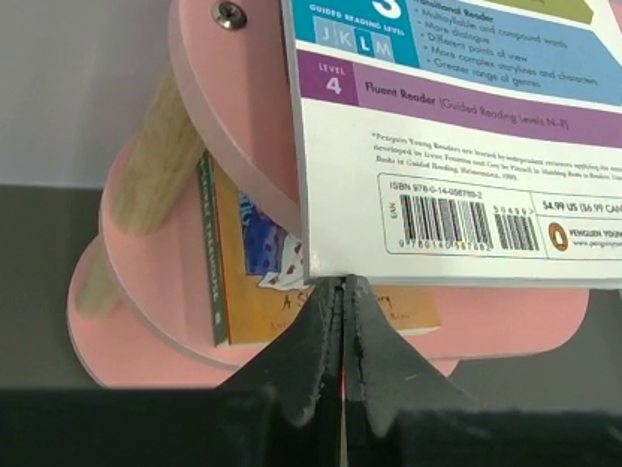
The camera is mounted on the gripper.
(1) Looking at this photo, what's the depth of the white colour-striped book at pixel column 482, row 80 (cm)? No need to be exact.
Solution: 20 cm.
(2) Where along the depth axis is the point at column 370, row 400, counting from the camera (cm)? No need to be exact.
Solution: 7 cm.
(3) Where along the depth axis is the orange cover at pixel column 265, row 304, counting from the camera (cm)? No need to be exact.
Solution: 32 cm.
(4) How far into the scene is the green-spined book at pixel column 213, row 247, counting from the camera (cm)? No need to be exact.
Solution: 33 cm.
